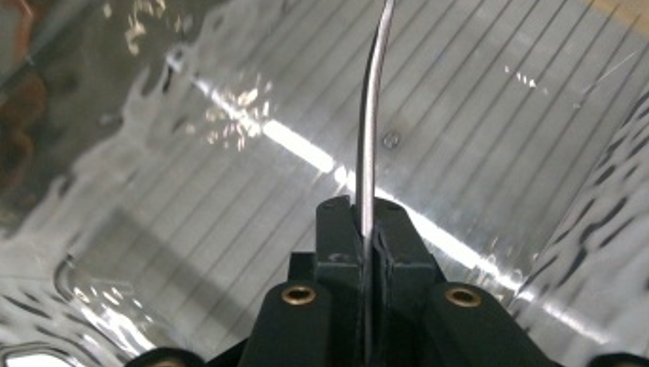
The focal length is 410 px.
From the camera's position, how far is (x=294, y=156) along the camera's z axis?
0.562ft

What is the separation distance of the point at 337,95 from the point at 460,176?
0.203 ft

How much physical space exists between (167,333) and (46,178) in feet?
0.259

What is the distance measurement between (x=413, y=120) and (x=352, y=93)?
28mm

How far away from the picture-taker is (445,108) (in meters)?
0.178

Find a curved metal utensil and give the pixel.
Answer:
[371, 93]

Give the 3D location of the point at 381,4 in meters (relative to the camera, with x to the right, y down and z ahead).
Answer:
(0.026, -0.082, 0.191)

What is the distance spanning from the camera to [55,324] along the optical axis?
0.501 ft

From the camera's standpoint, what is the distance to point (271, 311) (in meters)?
0.065

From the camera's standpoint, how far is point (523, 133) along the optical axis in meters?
0.175

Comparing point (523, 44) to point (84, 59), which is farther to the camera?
point (523, 44)

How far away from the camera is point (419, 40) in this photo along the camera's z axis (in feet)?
0.613

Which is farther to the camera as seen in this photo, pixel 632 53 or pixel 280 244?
pixel 632 53

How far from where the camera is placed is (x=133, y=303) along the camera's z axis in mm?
155

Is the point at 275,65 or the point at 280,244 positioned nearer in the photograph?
the point at 280,244

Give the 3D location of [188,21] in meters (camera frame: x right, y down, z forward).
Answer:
(-0.054, -0.063, 0.162)

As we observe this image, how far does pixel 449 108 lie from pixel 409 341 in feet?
0.411

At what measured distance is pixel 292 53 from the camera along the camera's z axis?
184mm
